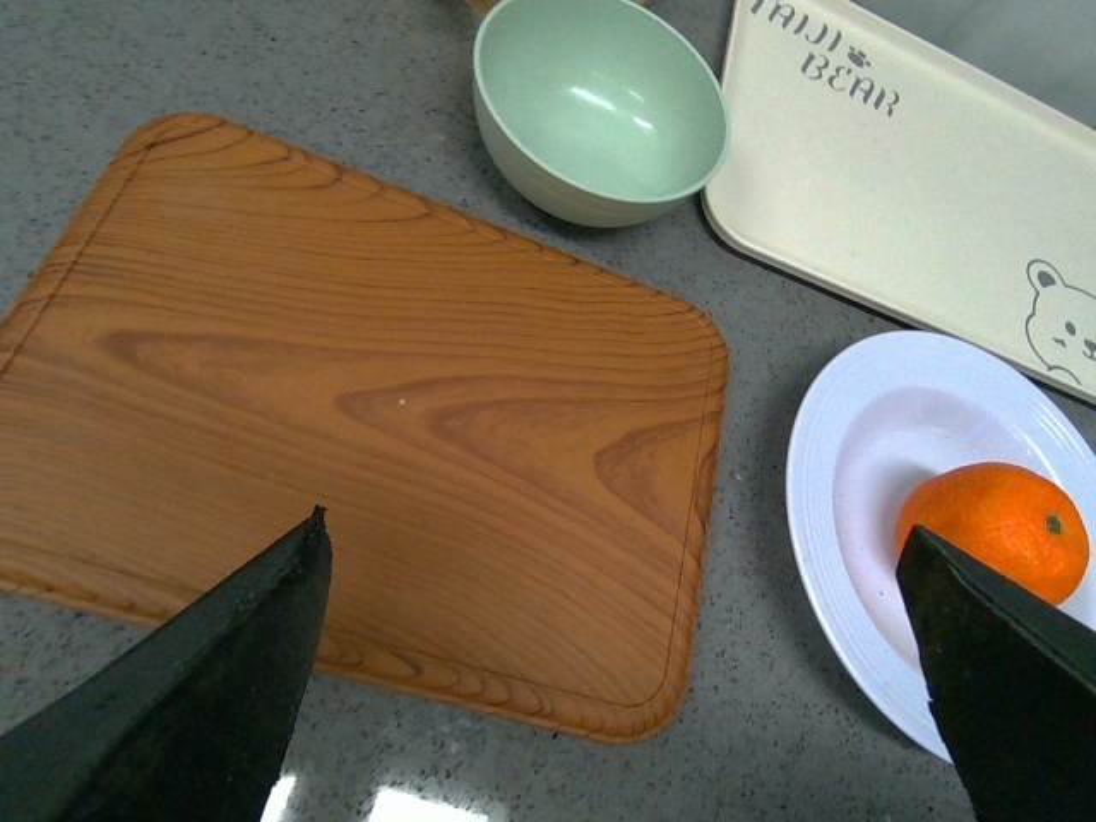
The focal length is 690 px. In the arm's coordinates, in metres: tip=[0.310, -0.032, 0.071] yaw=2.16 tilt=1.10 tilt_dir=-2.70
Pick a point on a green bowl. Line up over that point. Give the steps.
Green bowl: pixel (600, 107)
Where the gripper would land: (426, 719)
Error right in the picture ≈ 0.058 m
Error up in the picture ≈ 0.319 m
Picture right, in the arm's axes = (cos(yaw), sin(yaw)) = (cos(2.16), sin(2.16)) = (-0.556, 0.831)
Picture up, in the arm's axes = (-sin(yaw), cos(yaw)) = (-0.831, -0.556)
Move = error right × picture right + error up × picture up = 0.058 × (-0.556, 0.831) + 0.319 × (-0.831, -0.556) = (-0.297, -0.129) m
Goal = tip + move = (0.310, -0.032) + (-0.297, -0.129) = (0.013, -0.161) m
Length of the move = √((-0.297)² + (-0.129)²) = 0.324 m
Lined up before moving (within 0.02 m)? 0.324 ≥ 0.02, so no
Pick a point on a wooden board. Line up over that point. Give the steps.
Wooden board: pixel (261, 333)
Where the gripper would land: (426, 719)
Error right in the picture ≈ -0.087 m
Error up in the picture ≈ 0.140 m
Picture right, in the arm's axes = (cos(yaw), sin(yaw)) = (cos(2.16), sin(2.16)) = (-0.556, 0.831)
Picture up, in the arm's axes = (-sin(yaw), cos(yaw)) = (-0.831, -0.556)
Move = error right × picture right + error up × picture up = -0.087 × (-0.556, 0.831) + 0.140 × (-0.831, -0.556) = (-0.068, -0.150) m
Goal = tip + move = (0.310, -0.032) + (-0.068, -0.150) = (0.242, -0.182) m
Length of the move = √((-0.068)² + (-0.150)²) = 0.165 m
Lined up before moving (within 0.02 m)? 0.165 ≥ 0.02, so no
